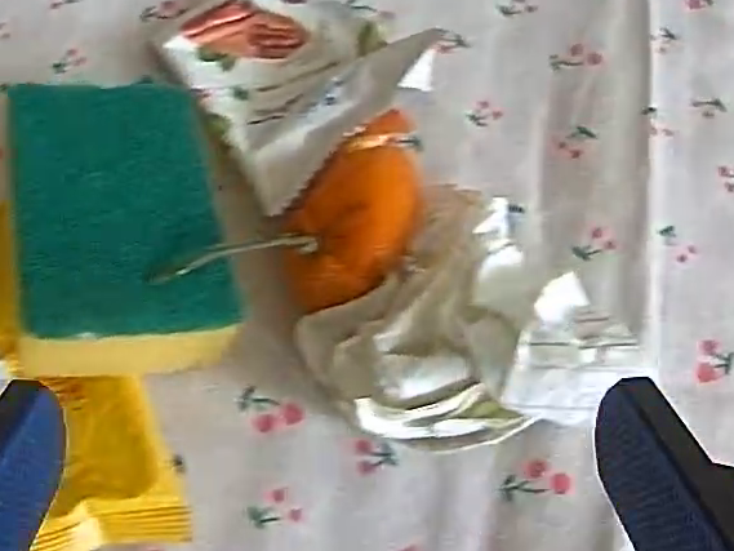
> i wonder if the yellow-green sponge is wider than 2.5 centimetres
Yes.
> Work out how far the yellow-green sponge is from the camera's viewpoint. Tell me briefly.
22.2 centimetres.
